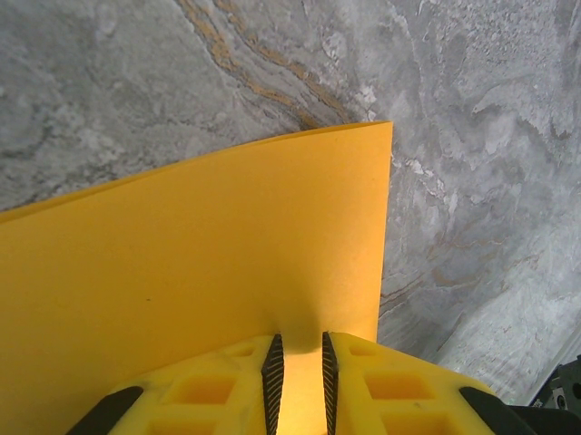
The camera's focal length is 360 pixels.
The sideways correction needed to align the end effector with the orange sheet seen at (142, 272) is 29 mm left.
